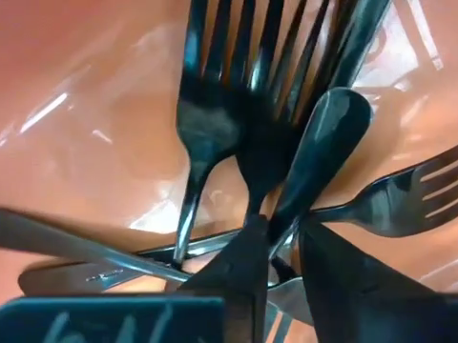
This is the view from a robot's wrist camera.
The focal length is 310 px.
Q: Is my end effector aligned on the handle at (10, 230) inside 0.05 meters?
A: no
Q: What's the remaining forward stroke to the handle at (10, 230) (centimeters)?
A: Still 0.5 centimeters.
